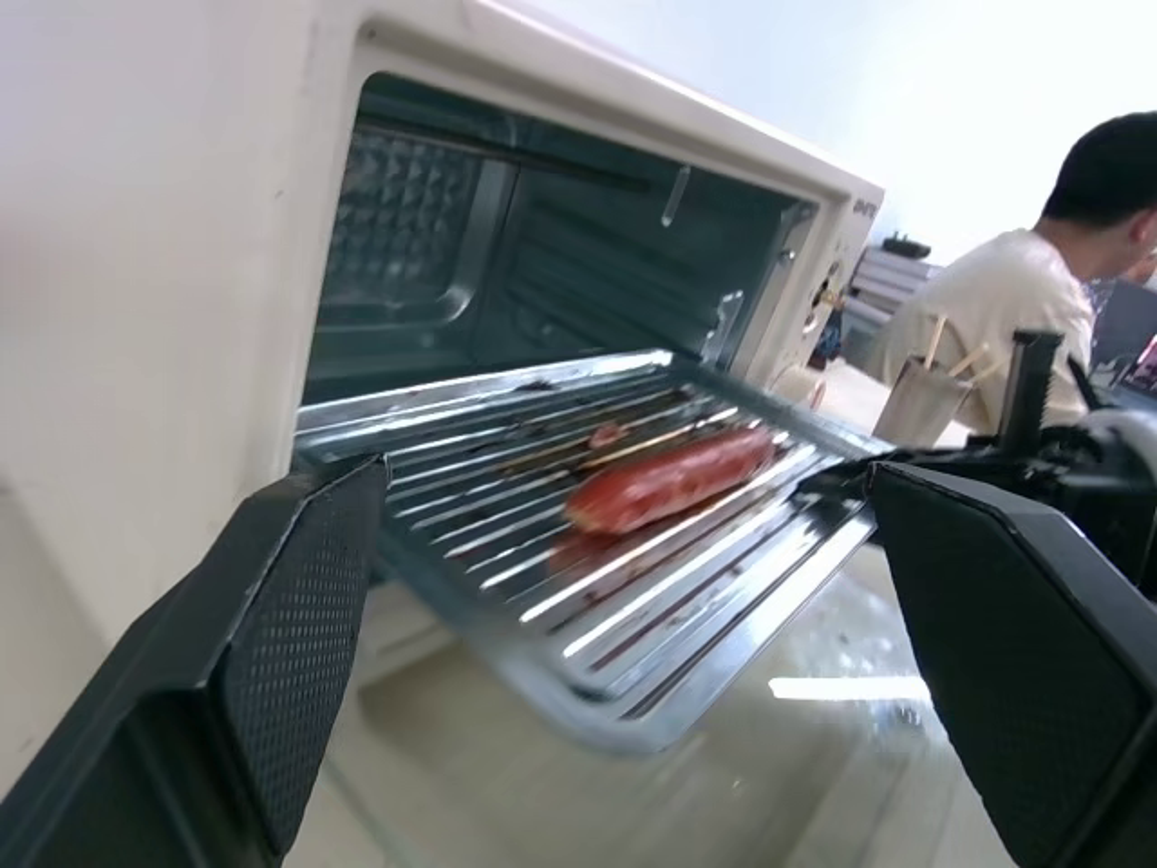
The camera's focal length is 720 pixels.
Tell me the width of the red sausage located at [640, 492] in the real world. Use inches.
about 0.9 in
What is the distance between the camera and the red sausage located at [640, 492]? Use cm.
about 25.1 cm
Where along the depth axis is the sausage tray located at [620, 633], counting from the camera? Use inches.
about 7.8 in
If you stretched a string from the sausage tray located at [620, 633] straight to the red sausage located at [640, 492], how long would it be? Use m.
about 0.064 m
